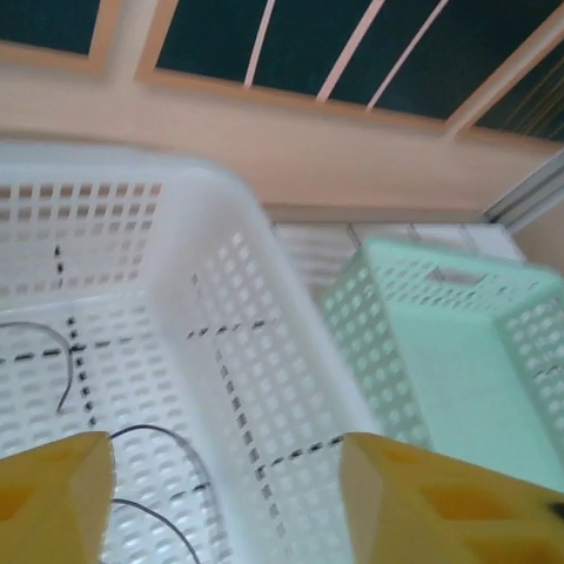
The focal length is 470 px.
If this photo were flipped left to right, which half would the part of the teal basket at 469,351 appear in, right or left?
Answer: left
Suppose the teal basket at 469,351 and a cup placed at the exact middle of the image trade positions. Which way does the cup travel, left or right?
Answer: right
